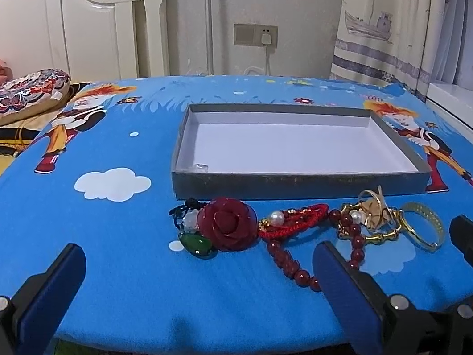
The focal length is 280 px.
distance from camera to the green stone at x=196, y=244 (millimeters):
207
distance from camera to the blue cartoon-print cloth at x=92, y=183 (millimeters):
290
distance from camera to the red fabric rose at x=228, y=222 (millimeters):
205
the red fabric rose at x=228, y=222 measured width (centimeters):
4.7
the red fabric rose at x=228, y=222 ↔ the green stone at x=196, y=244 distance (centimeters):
3.0
